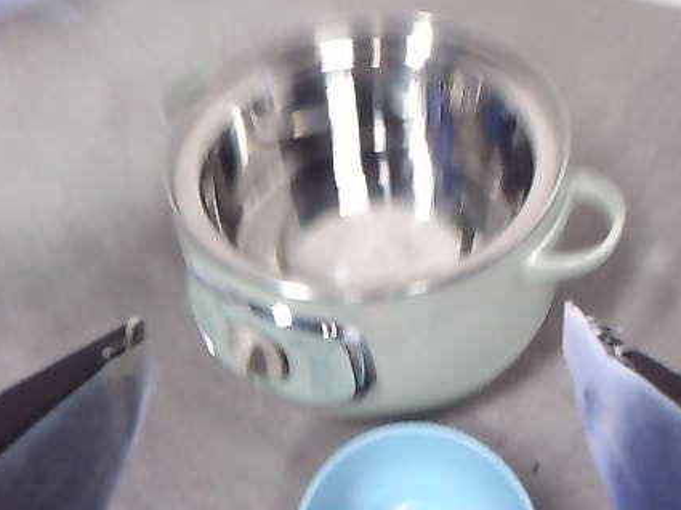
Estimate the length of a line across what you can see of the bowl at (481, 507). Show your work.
Physical size ~ 11.7 cm
Edge pixels: (300, 504), (532, 504)
Size in the image = 532 - 300 = 232 px
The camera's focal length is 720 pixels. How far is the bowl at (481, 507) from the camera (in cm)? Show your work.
Distance = focal length * physical size / size in the image = 720 * 11.7 / 232 = 36.3 cm
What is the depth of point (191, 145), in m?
0.445
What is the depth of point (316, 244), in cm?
51.2
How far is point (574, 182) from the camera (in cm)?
39.5
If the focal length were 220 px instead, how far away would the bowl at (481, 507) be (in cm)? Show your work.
Distance = focal length * physical size / size in the image = 220 * 11.7 / 232 = 11.1 cm
